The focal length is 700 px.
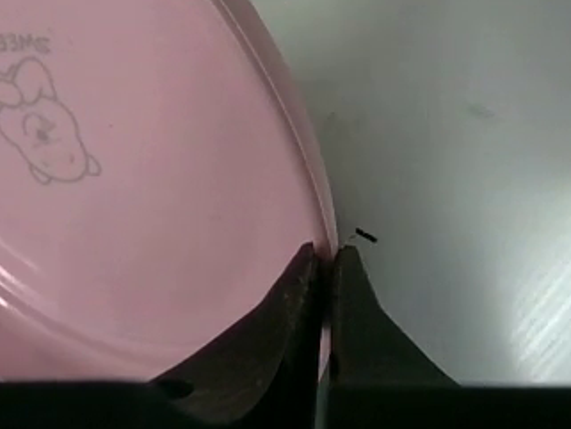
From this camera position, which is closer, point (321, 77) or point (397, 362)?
point (397, 362)

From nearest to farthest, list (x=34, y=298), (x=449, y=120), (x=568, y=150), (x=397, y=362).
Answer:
(x=397, y=362) → (x=34, y=298) → (x=568, y=150) → (x=449, y=120)

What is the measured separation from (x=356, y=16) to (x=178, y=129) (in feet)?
0.857

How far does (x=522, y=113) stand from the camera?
13.60 inches

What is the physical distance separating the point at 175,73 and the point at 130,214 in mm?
52

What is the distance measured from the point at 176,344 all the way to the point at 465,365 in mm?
231

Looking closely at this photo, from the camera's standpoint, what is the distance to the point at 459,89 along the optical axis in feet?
1.194

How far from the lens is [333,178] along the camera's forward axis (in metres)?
0.431

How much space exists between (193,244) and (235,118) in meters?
0.046

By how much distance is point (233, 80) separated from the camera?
0.469 ft

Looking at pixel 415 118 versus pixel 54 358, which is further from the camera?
pixel 415 118

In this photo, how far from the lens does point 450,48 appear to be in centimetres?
36.3

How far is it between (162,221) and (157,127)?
1.17 inches

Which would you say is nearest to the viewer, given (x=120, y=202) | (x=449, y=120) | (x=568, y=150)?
(x=120, y=202)

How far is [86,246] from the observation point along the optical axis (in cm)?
21.0

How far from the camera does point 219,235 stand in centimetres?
17.8

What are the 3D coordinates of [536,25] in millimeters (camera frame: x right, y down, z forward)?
(125, -94, 333)

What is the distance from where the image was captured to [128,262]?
20.4 centimetres

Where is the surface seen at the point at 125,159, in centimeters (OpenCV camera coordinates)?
(-4.0, -1.4, 18.1)

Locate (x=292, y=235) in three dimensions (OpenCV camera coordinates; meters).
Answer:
(0.002, 0.005, 0.159)

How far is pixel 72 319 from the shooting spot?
231 millimetres

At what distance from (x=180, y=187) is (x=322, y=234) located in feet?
0.150

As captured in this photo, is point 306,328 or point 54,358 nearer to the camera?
point 306,328
